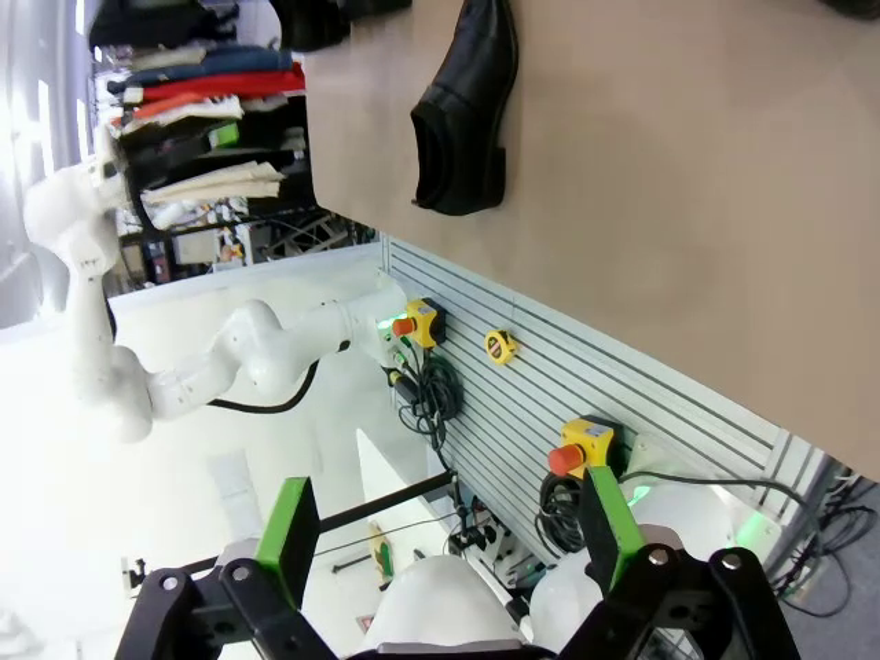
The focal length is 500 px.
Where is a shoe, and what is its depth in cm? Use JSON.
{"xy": [457, 117], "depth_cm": 47.1}
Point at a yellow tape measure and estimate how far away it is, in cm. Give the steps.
Pixel: (499, 343)
Edges: (492, 330), (508, 361)
Span in the image = sqrt((508 - 492)**2 + (361 - 330)**2) = 35 px
Real span ~ 6.0 cm
Distance = focal length * real span / span in the image = 500 * 6.0 / 35 = 85.7 cm
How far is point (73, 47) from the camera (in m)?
4.064
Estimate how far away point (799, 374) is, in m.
0.304
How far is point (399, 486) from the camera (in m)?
1.256
